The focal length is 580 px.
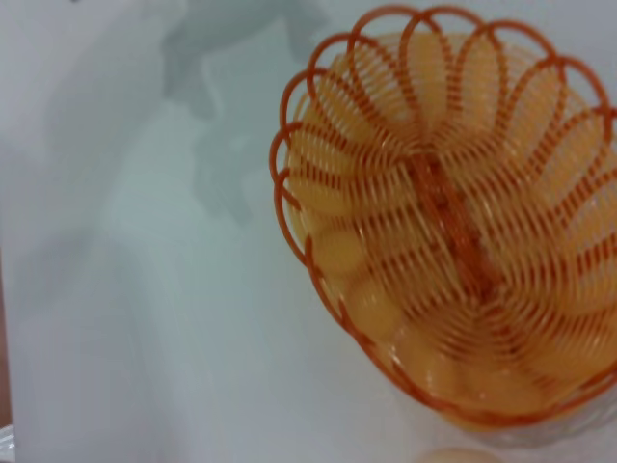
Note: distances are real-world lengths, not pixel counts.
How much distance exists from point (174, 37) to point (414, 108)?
17.5 cm

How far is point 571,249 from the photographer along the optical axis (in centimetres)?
24.3

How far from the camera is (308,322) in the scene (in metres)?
0.28

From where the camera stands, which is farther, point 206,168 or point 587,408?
point 206,168

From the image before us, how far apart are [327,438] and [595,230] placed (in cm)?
14.1

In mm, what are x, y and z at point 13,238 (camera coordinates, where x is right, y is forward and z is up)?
(-166, 325, -3)

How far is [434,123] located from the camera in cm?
28.4

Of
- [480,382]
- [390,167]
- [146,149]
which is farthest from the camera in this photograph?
[146,149]

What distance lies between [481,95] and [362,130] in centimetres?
5.8

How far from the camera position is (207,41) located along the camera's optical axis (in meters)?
0.37

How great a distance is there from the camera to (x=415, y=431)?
0.24 metres

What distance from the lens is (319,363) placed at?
264mm

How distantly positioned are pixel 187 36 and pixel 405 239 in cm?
20.7

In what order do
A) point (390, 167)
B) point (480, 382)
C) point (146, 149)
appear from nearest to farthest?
point (480, 382)
point (390, 167)
point (146, 149)

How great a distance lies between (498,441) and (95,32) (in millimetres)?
342

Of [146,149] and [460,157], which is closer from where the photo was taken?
[460,157]

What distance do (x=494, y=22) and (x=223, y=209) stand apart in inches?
7.12

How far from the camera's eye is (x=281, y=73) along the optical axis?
34.6cm

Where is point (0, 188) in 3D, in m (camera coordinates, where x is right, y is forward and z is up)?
(-0.183, 0.342, 0.026)

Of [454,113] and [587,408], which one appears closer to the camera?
[587,408]

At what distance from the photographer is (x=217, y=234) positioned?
305 millimetres

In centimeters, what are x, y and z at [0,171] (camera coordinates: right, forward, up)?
(-18.6, 34.8, 3.7)

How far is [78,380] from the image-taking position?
0.28 metres
